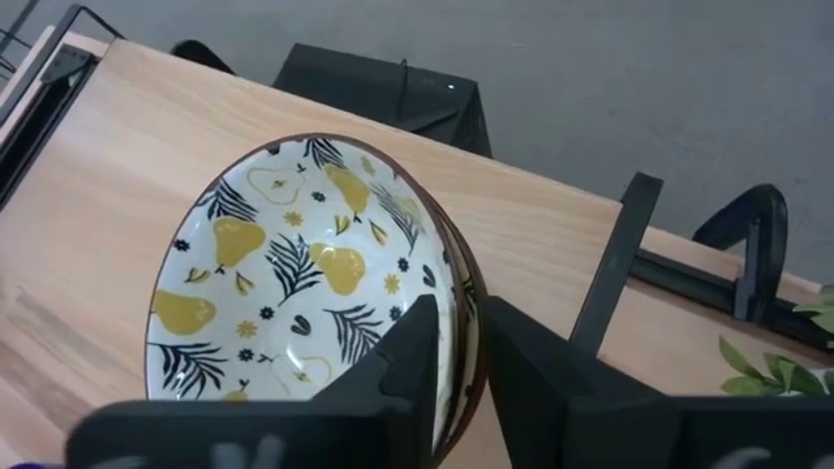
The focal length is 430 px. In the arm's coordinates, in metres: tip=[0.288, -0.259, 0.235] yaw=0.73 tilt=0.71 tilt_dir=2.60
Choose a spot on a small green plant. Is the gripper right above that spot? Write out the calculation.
Small green plant: at (769, 384)
Spot straight below the gripper: (493, 341)
Offset right in the picture ~ 0.172 m
Offset up in the picture ~ -0.022 m
Picture right, in the arm's axes = (cos(yaw), sin(yaw)) = (cos(0.73), sin(0.73)) = (0.745, 0.667)
Picture up, in the arm's axes = (-sin(yaw), cos(yaw)) = (-0.667, 0.745)
Move = offset right * picture right + offset up * picture up = 0.172 * (0.745, 0.667) + (-0.022) * (-0.667, 0.745) = (0.143, 0.098) m
Goal = tip + move = (0.288, -0.259) + (0.143, 0.098) = (0.431, -0.161) m
Distance to move = sqrt(0.143**2 + 0.098**2) = 0.173 m
Lined up (within 0.02 m)? 0.173 >= 0.02, so no
